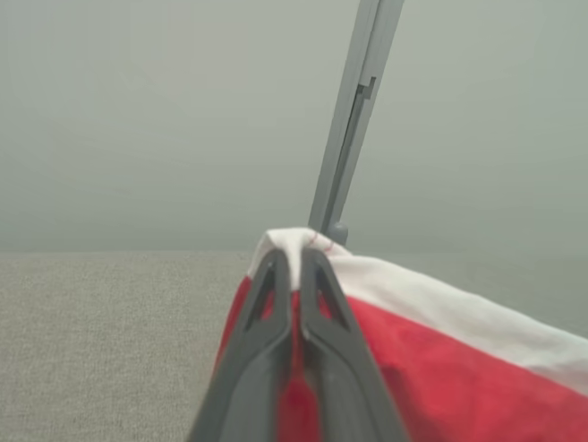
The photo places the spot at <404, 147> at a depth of seventy-six centimetres.
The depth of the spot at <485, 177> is eighty-four centimetres.
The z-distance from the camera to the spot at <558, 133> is eighty-four centimetres.
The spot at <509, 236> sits ninety-four centimetres from the camera.
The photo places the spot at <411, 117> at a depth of seventy-three centimetres.
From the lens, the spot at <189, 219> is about sixty-nine centimetres away.
